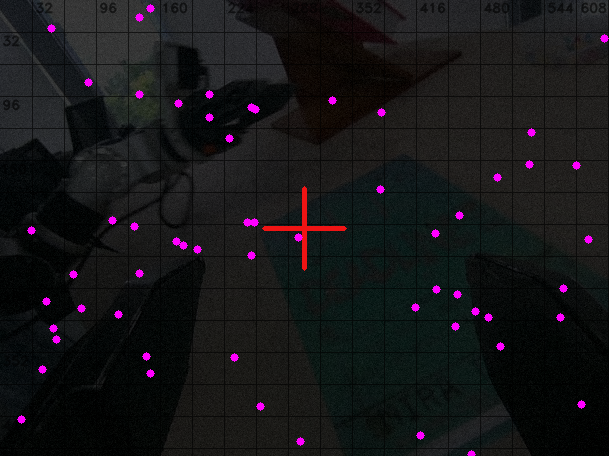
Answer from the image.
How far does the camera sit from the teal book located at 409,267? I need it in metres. I'd say 0.263 m.
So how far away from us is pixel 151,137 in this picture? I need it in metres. That's 0.391 m.
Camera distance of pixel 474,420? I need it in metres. Roughly 0.180 m.
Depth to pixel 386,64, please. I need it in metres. About 0.535 m.
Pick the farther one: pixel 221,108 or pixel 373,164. Pixel 373,164 is farther.
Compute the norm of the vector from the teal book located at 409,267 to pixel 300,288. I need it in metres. 0.082 m or so.
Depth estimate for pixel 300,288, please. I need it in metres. 0.287 m or so.
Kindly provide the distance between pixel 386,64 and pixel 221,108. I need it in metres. 0.299 m
